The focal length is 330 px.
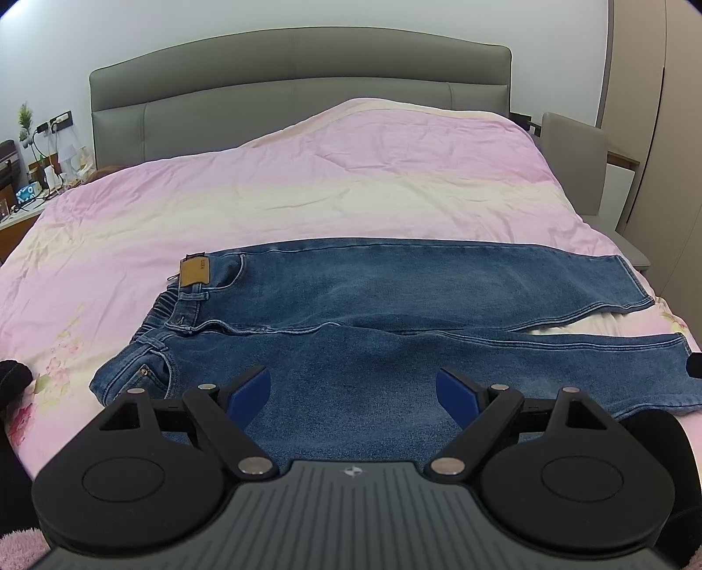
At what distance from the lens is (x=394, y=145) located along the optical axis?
969 millimetres

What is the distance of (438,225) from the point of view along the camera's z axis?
0.688 meters

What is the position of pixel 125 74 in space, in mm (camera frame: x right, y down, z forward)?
(-1062, -999, 965)

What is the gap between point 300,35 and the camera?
1.025 m

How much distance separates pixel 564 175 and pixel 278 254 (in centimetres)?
127.9

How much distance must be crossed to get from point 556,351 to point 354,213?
49.2cm

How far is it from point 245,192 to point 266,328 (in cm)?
47.9

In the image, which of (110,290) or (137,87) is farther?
(137,87)

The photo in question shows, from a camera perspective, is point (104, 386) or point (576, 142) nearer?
point (104, 386)

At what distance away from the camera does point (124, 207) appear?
28.61 inches

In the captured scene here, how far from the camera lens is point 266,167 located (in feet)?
2.918

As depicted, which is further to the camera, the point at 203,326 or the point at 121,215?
the point at 121,215

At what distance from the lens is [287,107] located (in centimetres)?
114.1

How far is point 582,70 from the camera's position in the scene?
4.269 feet

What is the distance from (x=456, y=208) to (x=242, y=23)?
50.18 inches

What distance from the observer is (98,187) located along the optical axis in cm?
76.9

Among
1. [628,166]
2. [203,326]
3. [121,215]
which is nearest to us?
[203,326]

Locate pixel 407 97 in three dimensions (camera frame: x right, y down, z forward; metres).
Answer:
(0.209, -0.818, 1.193)

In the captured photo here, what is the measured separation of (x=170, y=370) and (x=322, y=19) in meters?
1.496

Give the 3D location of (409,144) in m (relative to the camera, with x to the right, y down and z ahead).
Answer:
(0.164, -0.474, 0.973)

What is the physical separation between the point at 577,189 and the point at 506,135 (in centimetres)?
49.6

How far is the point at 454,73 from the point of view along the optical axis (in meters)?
1.186

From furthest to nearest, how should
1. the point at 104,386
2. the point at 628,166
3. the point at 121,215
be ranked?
the point at 628,166 → the point at 121,215 → the point at 104,386
